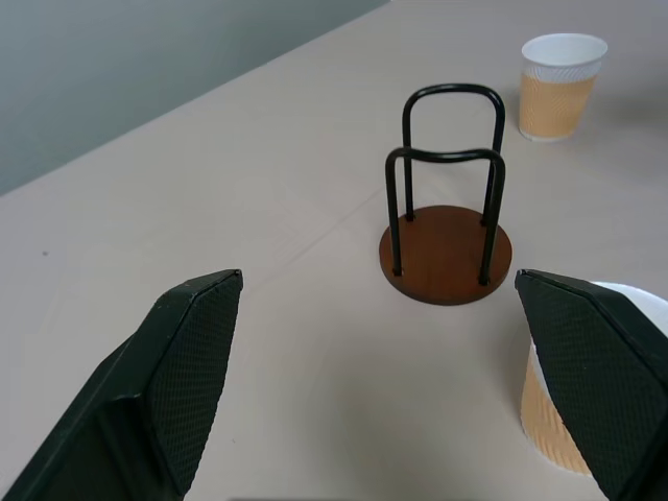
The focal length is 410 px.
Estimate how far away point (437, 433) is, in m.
0.24
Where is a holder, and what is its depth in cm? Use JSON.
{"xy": [453, 258], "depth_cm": 32.1}
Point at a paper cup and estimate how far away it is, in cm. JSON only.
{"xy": [546, 106], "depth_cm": 38.8}
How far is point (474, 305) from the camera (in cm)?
29.9
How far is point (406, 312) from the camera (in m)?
0.31
